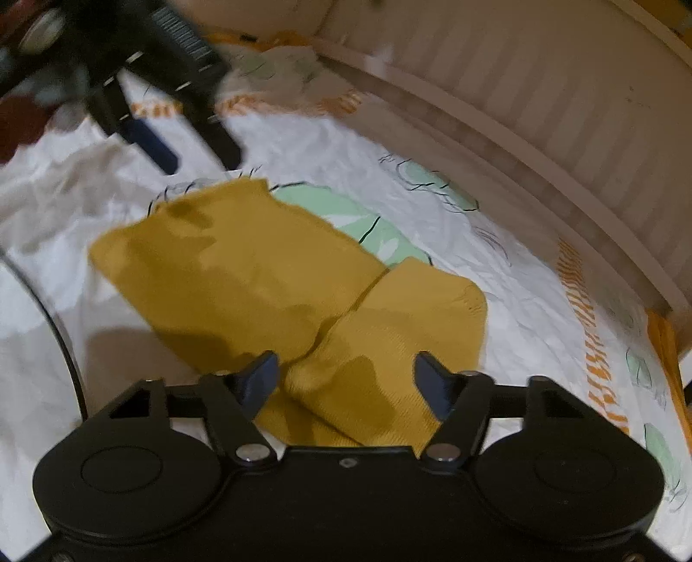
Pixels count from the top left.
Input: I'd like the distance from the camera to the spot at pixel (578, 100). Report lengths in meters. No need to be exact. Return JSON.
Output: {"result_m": 0.75}
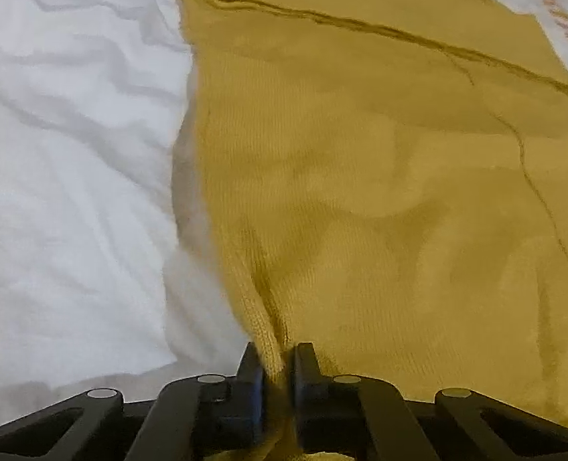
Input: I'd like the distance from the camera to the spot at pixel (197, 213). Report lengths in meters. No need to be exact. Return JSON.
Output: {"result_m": 0.18}
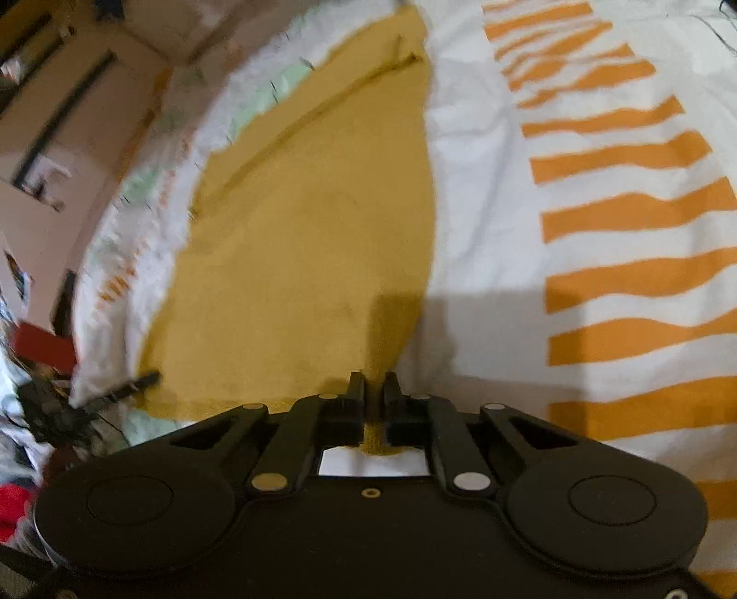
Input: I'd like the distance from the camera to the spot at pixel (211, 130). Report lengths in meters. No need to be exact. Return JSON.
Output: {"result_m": 0.69}
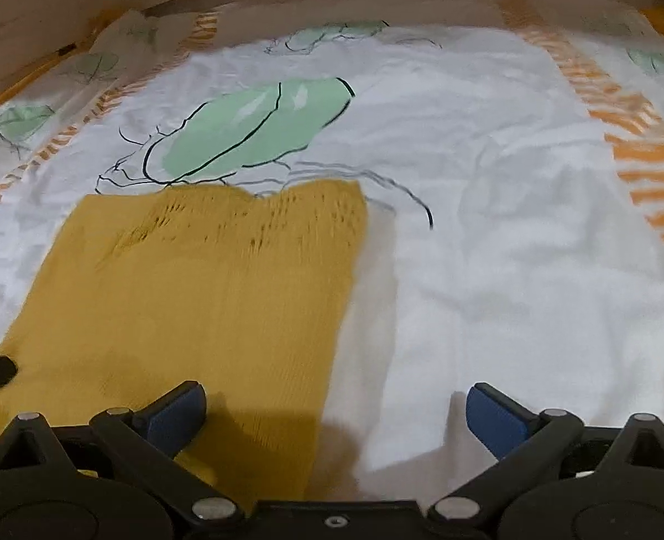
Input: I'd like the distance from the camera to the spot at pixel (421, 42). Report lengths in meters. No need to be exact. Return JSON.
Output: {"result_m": 0.64}
